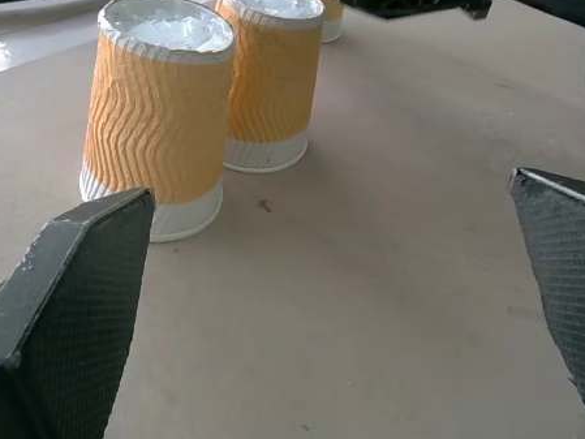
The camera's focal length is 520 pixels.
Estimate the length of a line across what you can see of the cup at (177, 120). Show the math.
Physical size: about 5.7 cm
Edges: (89, 110), (226, 126)
Apparent size = sqrt((226 - 89)^2 + (126 - 110)^2) = 138 px
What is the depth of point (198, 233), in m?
0.227
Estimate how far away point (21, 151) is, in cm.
23.7
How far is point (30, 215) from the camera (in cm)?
20.7
